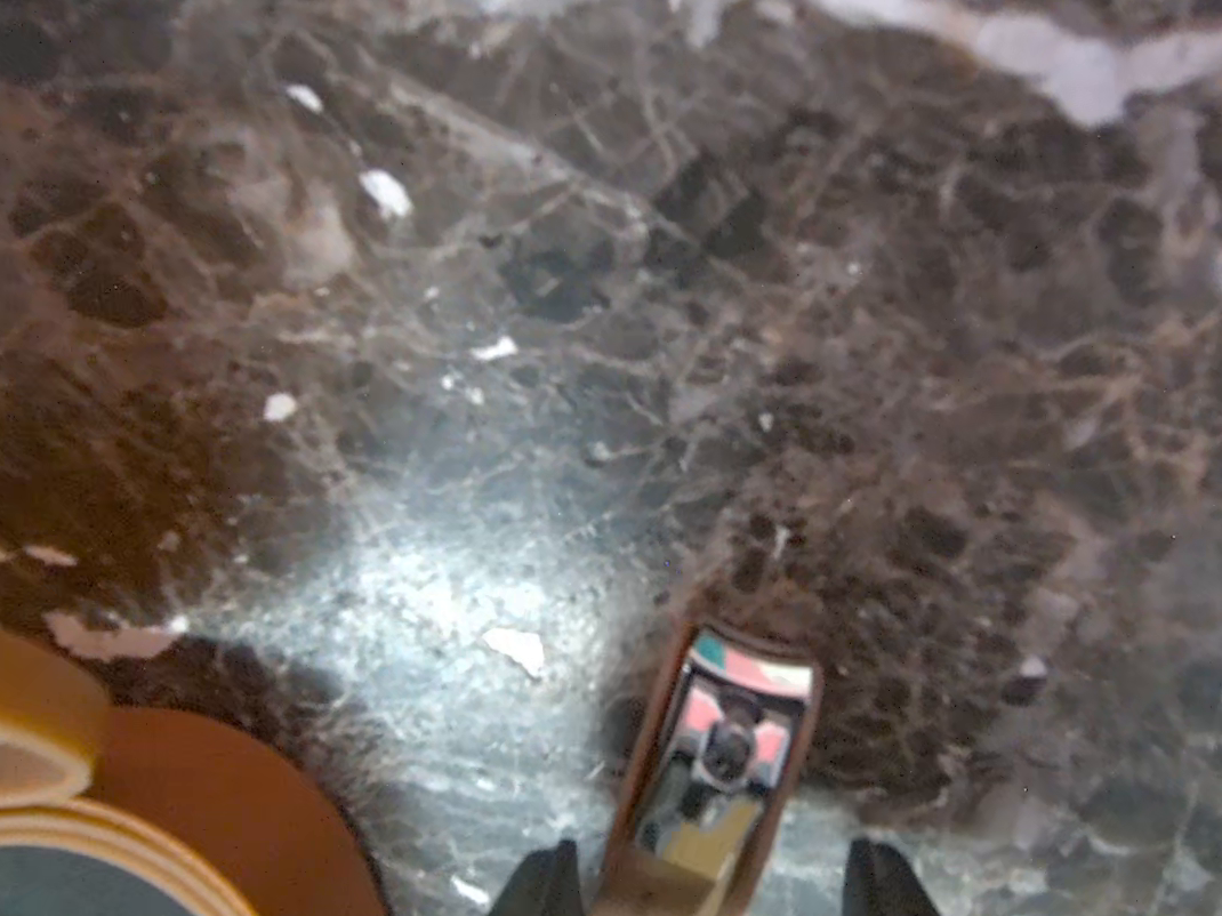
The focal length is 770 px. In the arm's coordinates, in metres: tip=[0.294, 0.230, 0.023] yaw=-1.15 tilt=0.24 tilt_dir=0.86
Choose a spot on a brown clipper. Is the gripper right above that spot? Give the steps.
Brown clipper: at (723, 753)
Going straight down, the gripper lands at: (716, 856)
Error right in the picture ~ 0.001 m
Error up in the picture ~ 0.014 m
Picture right, in the arm's axes = (cos(yaw), sin(yaw)) = (cos(-1.15), sin(-1.15)) = (0.408, -0.913)
Picture up, in the arm's axes = (-sin(yaw), cos(yaw)) = (0.913, 0.408)
Move = error right * picture right + error up * picture up = 0.001 * (0.408, -0.913) + 0.014 * (0.913, 0.408) = (0.013, 0.005) m
Target = tip + move = (0.294, 0.230) + (0.013, 0.005) = (0.307, 0.235) m
Length of the move = sqrt(0.013**2 + 0.005**2) = 0.014 m
Lined up (within 0.02 m)? 0.014 < 0.02, so yes
